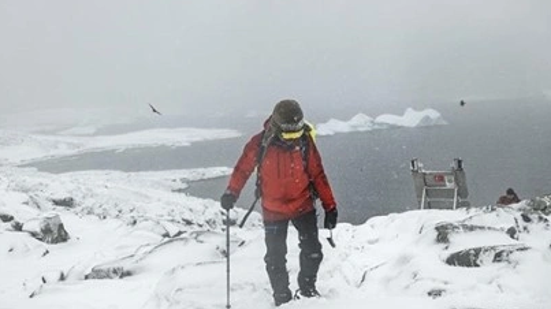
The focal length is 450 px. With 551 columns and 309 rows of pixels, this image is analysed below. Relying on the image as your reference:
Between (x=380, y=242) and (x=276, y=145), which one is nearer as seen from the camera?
(x=276, y=145)

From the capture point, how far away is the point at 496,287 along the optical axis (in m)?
5.03

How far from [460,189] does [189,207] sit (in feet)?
61.0

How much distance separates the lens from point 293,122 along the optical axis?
5175mm

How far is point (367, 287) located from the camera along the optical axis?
634 cm

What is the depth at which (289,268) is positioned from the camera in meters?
7.11

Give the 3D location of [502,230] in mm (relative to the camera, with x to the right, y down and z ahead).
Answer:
(3613, 1211, 7105)

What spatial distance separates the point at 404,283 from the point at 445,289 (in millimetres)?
760

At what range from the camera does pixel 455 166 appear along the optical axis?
15.0 metres

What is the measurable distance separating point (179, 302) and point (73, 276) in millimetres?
3041

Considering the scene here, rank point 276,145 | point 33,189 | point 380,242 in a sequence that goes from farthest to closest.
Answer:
point 33,189 → point 380,242 → point 276,145

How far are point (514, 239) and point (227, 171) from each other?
54.3m

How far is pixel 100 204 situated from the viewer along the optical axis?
24.0 meters

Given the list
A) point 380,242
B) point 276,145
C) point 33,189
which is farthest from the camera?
point 33,189

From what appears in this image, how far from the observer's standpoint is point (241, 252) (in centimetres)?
789

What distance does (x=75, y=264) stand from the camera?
27.2 ft

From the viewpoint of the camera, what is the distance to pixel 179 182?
53.6 m

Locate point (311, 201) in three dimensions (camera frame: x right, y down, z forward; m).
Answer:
(0.45, 0.60, 5.67)

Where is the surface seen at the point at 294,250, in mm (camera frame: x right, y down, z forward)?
(348, 1748, 8066)

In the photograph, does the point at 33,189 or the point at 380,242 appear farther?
the point at 33,189

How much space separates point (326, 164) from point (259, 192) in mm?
57549

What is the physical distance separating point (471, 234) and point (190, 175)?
52.9 m
